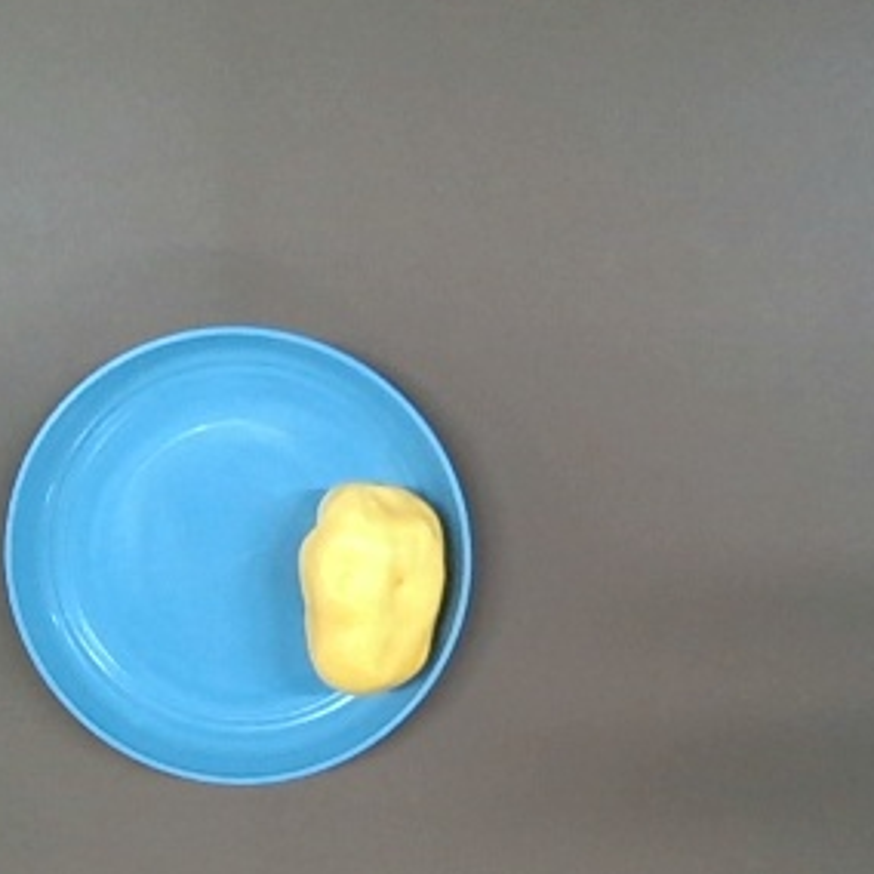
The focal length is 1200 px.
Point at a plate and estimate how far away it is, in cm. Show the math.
Position in the image: (167, 490)
Edges: (7, 555), (469, 555)
Size in pixels = 469 - 7 = 462 px
True size: about 20.1 cm
Distance = focal length * true size / size in pixels = 1200 * 20.1 / 462 = 52.2 cm
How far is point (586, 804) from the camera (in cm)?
55.7
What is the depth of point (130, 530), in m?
0.527
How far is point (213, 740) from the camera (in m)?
0.536
